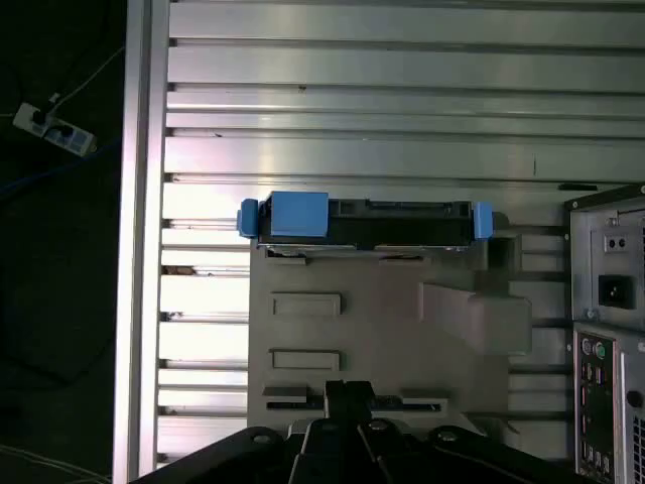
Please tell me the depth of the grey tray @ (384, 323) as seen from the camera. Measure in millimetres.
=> 328
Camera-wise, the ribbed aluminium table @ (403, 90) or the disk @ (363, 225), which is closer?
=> disk
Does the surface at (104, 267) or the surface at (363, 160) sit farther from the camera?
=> surface at (104, 267)
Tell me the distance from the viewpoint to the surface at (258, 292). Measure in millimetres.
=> 329
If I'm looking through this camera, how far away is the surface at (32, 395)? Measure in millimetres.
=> 1115
